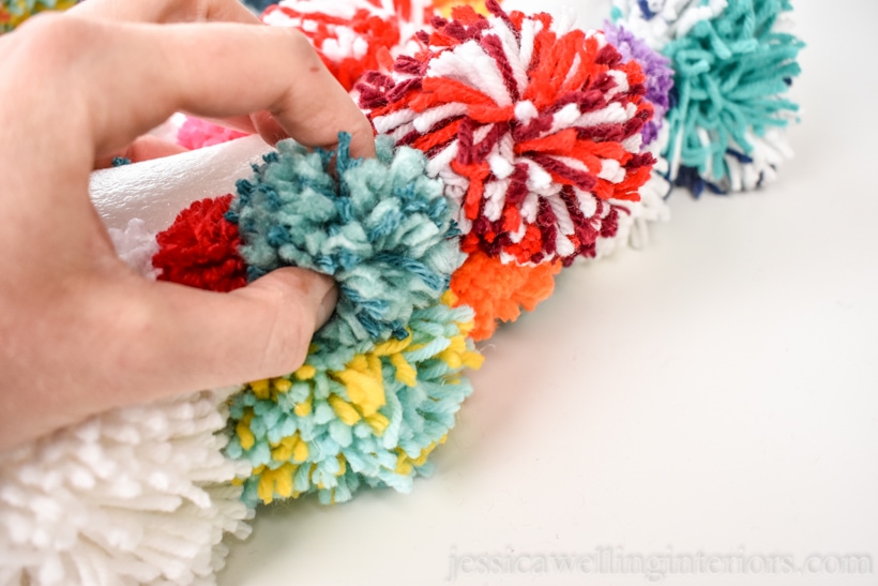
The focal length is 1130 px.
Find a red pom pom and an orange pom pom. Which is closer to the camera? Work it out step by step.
Red pom pom: at (201, 249), depth ~ 27.7 cm
Orange pom pom: at (500, 289), depth ~ 31.5 cm
Depths: 27.7 < 31.5
Answer: red pom pom
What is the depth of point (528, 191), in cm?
29.8
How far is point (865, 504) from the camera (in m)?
0.29
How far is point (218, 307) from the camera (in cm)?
25.8
